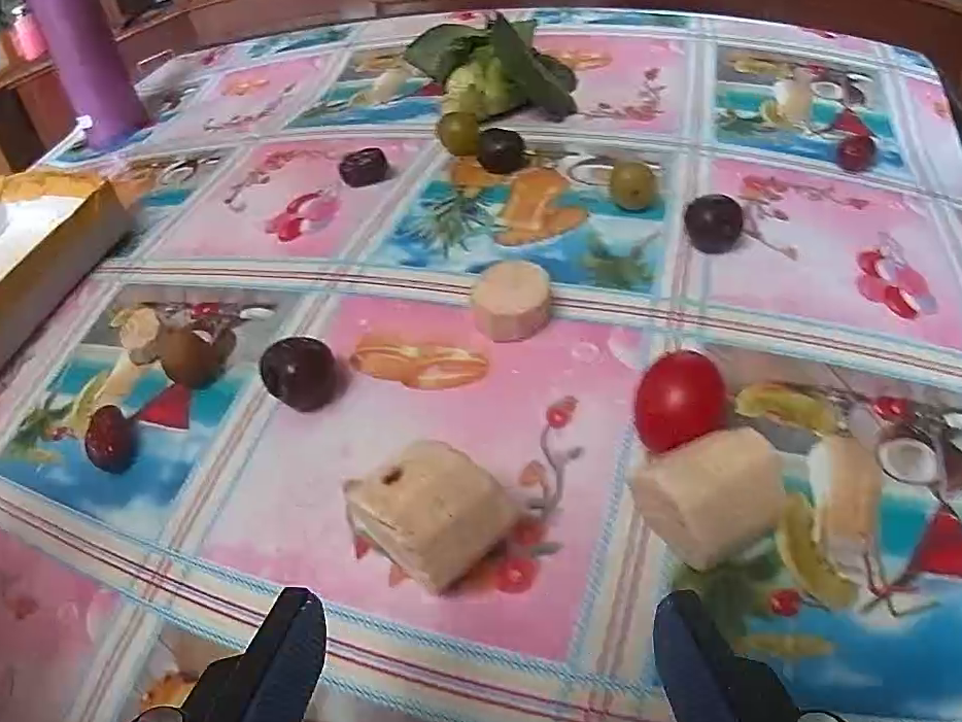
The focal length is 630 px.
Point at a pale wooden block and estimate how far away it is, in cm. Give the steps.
Pixel: (433, 511)
Edge pixels: (379, 467), (485, 554)
Span in pixels = √((485 − 379)² + (554 − 467)²) = 137 px
Actual span ≈ 3.6 cm
Distance = focal length × actual span / span in pixels = 630 × 3.6 / 137 = 16.6 cm
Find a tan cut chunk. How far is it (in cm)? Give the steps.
Pixel: (513, 293)
Edge pixels: (472, 300), (550, 300)
Span in pixels = 550 − 472 = 78 px
Actual span ≈ 2.9 cm
Distance = focal length × actual span / span in pixels = 630 × 2.9 / 78 = 23.4 cm
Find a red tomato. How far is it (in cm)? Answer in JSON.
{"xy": [679, 394], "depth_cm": 17.8}
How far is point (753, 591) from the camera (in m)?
0.16
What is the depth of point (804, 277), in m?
0.24
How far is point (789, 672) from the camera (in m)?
0.15
